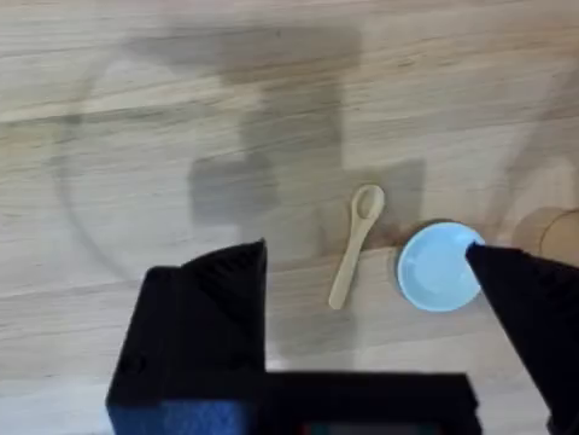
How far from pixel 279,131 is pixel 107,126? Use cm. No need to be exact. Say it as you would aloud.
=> thirteen centimetres
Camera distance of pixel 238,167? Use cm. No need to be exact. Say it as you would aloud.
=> thirty-five centimetres
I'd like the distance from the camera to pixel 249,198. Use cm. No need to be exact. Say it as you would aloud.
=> thirty-six centimetres
